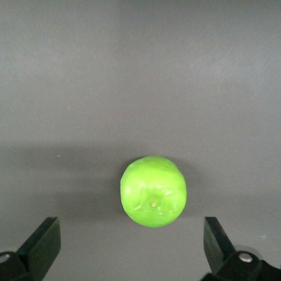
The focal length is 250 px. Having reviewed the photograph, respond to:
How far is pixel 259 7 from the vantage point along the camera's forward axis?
0.909 ft

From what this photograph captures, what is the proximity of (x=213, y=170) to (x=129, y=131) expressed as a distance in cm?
11.8

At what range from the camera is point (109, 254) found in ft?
1.107

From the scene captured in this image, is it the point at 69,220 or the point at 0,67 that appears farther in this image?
the point at 69,220

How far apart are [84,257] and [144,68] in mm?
266

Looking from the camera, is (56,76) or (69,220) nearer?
(56,76)

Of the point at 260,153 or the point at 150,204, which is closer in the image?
the point at 150,204

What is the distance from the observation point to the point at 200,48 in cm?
28.7

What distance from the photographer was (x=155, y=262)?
33.8 centimetres

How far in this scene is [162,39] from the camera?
0.940ft

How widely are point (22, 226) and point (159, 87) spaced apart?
0.855 feet

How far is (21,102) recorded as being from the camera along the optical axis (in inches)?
11.97

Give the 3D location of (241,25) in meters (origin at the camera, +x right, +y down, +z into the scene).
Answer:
(0.118, -0.133, 0.281)

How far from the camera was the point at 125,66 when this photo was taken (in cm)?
29.3

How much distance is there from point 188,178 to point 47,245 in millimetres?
214

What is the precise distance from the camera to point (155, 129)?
305 mm

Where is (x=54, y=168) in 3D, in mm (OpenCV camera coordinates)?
(-111, 36, 318)

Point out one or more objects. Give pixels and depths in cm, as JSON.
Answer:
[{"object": "apple", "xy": [154, 190], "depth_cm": 25.6}]
